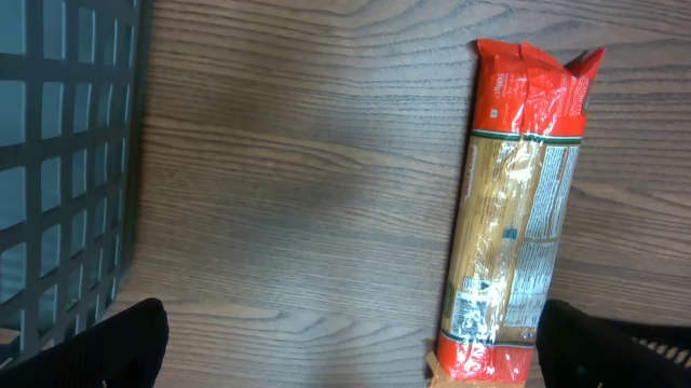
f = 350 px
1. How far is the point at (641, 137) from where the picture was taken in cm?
28.8 cm.
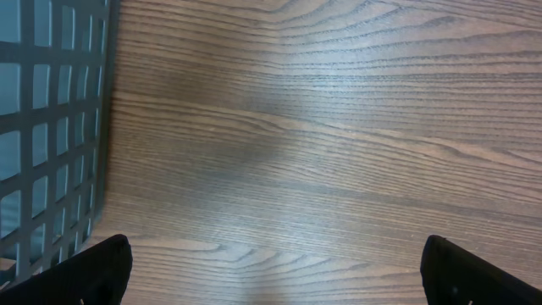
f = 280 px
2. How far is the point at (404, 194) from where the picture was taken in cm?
31.3 cm.
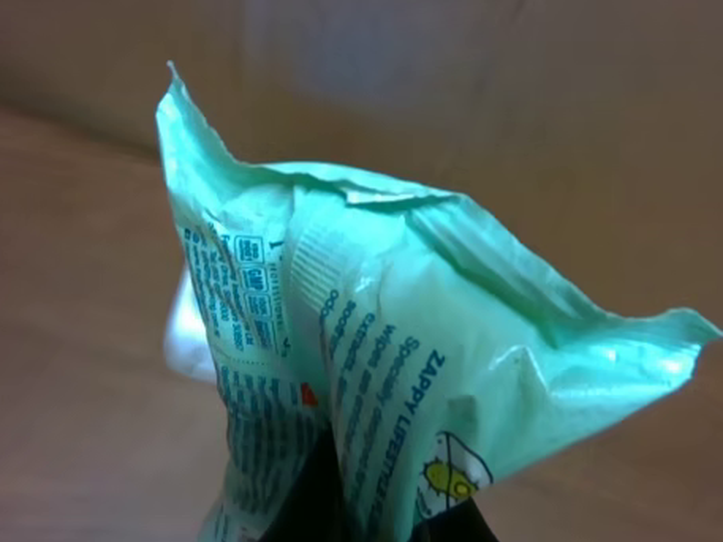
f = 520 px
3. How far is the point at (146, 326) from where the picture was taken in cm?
38.1 cm.
